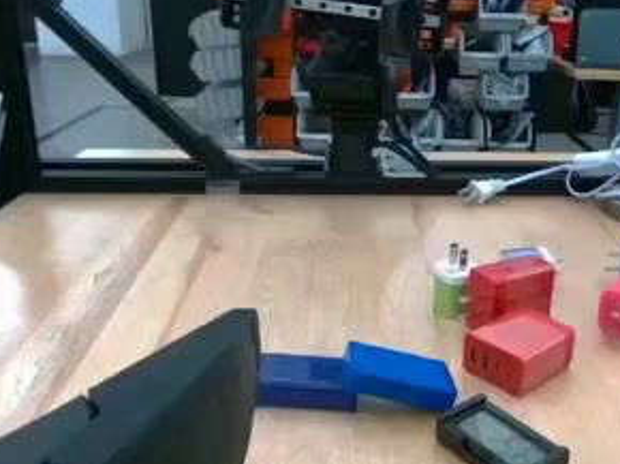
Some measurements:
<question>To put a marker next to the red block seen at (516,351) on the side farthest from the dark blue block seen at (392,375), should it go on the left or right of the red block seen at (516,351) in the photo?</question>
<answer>right</answer>
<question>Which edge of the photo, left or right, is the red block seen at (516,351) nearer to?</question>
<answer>right</answer>
